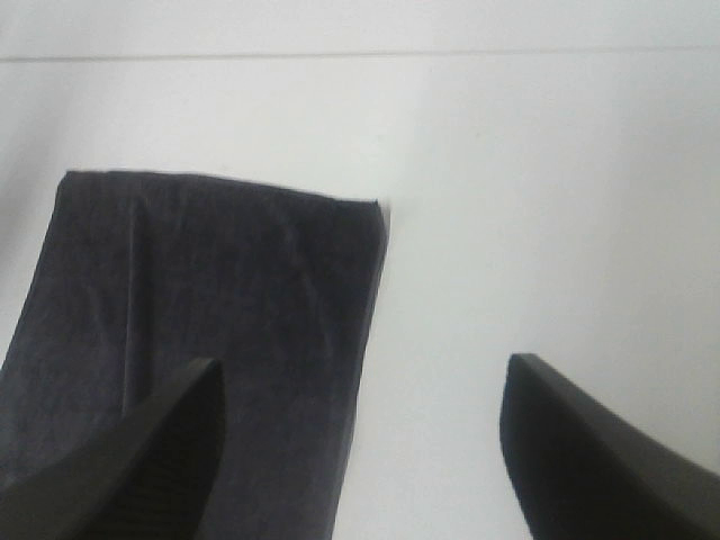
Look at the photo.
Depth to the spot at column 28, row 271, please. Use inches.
19.5
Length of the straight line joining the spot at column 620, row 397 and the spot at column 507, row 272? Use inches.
4.4
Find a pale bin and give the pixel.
not visible
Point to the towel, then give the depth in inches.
column 215, row 315, 17.7 inches
